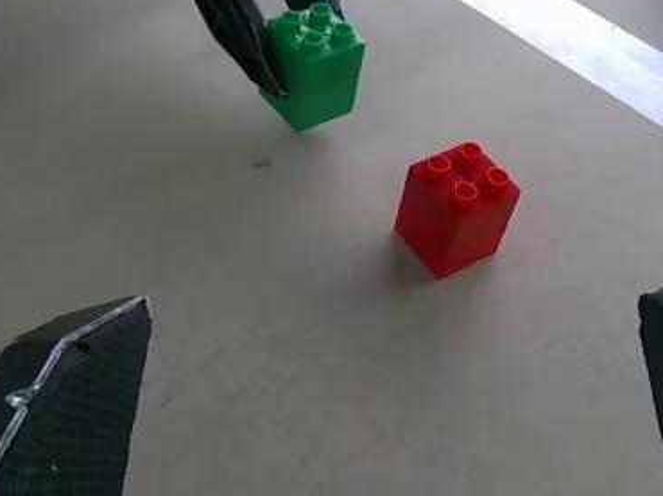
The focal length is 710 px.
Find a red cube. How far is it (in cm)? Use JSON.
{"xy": [457, 206], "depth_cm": 24.9}
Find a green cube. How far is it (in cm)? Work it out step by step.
Pixel: (318, 45)
Opposite edges: (306, 129), (319, 4)
Size in the image = sqrt((319 - 306)**2 + (129 - 4)**2) = 126 px
Real size ~ 5.2 cm
Depth = focal length * real size / size in the image = 710 * 5.2 / 126 = 29.3 cm
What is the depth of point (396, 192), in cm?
29.7
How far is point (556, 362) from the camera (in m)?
0.250
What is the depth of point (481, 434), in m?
0.231
